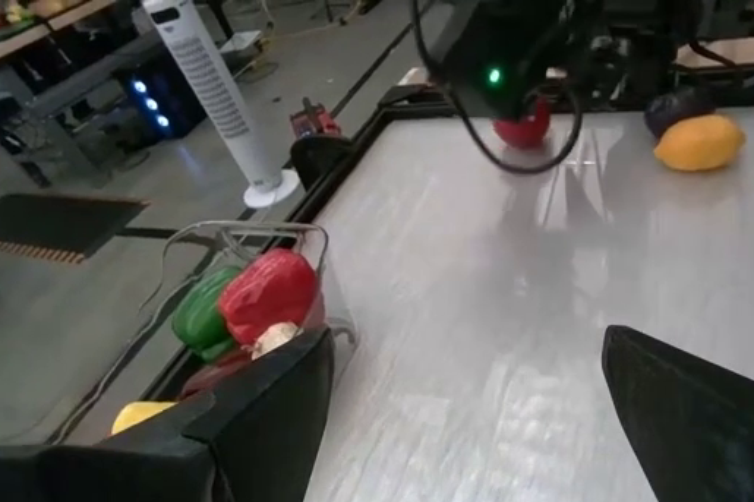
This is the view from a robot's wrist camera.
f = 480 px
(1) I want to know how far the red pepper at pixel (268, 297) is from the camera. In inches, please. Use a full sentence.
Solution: The red pepper at pixel (268, 297) has a depth from the camera of 14.2 inches.
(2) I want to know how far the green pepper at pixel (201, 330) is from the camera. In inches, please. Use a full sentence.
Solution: The green pepper at pixel (201, 330) has a depth from the camera of 15.3 inches.
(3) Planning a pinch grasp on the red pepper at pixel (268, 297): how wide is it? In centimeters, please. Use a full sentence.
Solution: In reality, the red pepper at pixel (268, 297) is 5.3 centimeters wide.
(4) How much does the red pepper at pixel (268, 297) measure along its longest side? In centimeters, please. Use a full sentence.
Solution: The longest visible dimension of the red pepper at pixel (268, 297) is 7.9 centimeters.
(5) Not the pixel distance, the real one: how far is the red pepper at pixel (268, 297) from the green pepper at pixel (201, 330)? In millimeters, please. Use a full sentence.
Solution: The actual distance between the red pepper at pixel (268, 297) and the green pepper at pixel (201, 330) is close to 77 millimeters.
